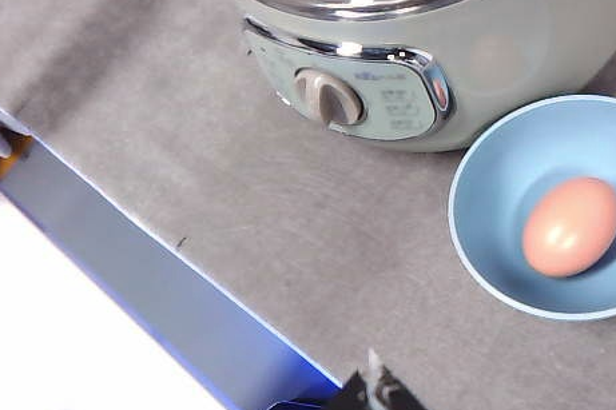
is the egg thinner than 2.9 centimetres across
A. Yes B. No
B
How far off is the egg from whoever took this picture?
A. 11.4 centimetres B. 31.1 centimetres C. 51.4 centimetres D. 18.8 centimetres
B
